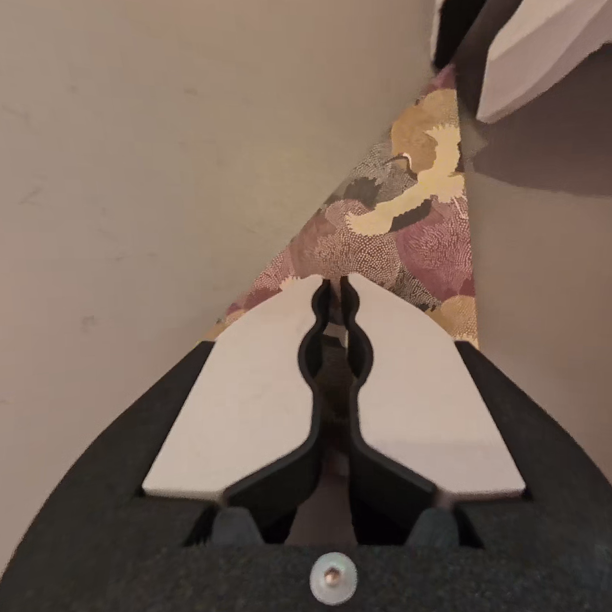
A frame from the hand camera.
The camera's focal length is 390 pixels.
### From where this photo was taken, how far away is the spot at (0,430)?
1. 16 centimetres 2. 6 centimetres 3. 9 centimetres
1

### Going by depth from the camera, is the spot at (451,491) the nearer one relative to the spot at (463,47)?
1. Yes 2. No
1

### Please report the distance between the lens and the spot at (439,127).
1. 15 centimetres 2. 7 centimetres
1

### Tell me if the spot at (595,294) is beyond 10 centimetres from the camera.
1. No 2. Yes
2

### Compared with the spot at (499,100), is the spot at (197,108) farther from the camera?
1. Yes 2. No
1

### What's the straight distance from the spot at (197,108) over to the spot at (439,127)?
1. 3 centimetres 2. 10 centimetres 3. 5 centimetres 4. 18 centimetres
2

